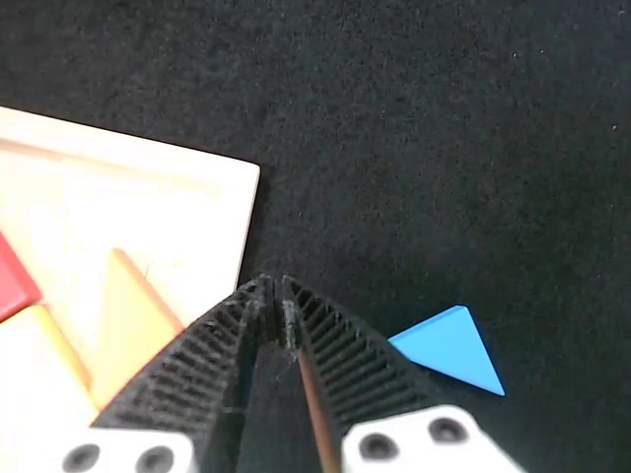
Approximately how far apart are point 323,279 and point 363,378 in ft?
0.229

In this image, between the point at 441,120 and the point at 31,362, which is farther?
the point at 441,120

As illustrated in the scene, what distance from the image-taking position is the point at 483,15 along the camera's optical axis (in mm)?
175

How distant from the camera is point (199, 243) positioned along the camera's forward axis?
15.7 centimetres

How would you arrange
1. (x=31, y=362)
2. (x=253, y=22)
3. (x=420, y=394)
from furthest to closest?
(x=253, y=22), (x=31, y=362), (x=420, y=394)

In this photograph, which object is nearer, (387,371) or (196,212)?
(387,371)

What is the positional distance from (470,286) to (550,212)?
42 millimetres

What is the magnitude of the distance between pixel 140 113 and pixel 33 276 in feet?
0.219

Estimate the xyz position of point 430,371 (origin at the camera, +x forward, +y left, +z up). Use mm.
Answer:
(162, -43, -51)

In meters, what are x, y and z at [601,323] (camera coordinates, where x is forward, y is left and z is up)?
(0.169, -0.110, -0.035)

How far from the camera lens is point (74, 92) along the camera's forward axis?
0.159m

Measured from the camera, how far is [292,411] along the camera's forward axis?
157mm

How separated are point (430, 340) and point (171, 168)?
0.357 ft

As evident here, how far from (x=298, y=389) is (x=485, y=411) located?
68 mm

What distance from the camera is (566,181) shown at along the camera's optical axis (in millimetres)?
172

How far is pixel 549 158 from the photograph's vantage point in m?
0.172

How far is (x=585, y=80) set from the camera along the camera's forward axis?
0.578ft

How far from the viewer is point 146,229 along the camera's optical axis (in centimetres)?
15.7

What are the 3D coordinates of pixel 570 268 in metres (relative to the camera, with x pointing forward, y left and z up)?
(0.169, -0.098, -0.015)

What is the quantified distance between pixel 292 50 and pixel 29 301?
0.411 feet

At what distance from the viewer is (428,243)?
166 millimetres

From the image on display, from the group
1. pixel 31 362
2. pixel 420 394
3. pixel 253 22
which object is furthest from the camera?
pixel 253 22

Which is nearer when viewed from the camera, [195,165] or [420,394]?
[420,394]
